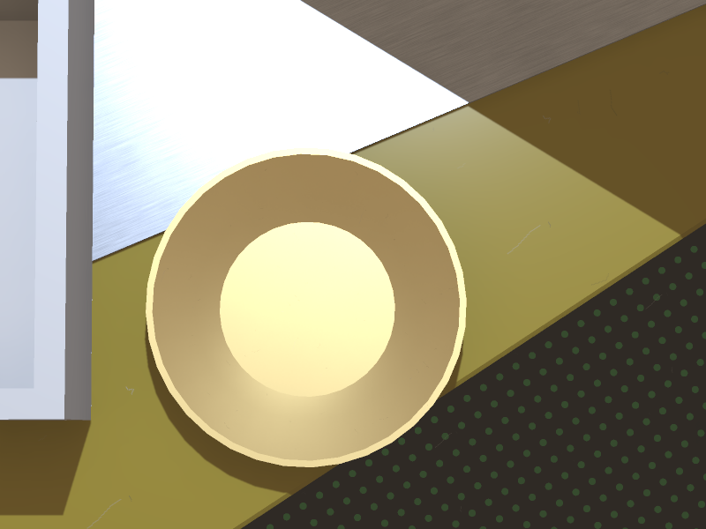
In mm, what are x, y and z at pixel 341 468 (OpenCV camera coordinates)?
(-10, 177, 1574)

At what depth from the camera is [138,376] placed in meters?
0.84

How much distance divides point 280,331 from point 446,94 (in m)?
0.14

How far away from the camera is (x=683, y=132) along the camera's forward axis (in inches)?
33.61

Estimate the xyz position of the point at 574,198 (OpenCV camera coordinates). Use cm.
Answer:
(10.4, -3.1, 85.1)

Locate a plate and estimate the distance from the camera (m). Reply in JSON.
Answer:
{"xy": [305, 307], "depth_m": 0.843}

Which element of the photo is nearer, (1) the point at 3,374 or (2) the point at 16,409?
(2) the point at 16,409

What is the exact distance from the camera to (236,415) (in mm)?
828

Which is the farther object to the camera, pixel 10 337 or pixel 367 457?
pixel 367 457

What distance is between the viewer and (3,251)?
0.84 metres

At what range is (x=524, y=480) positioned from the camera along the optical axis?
157.3cm

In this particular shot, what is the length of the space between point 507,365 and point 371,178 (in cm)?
77.1

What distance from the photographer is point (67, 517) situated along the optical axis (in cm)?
83.9

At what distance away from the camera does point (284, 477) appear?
840mm

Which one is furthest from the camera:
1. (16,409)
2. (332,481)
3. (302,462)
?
(332,481)

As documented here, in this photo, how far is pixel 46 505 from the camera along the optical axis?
2.754 ft

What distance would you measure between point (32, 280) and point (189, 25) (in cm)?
14.1

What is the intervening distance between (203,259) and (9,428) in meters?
0.12
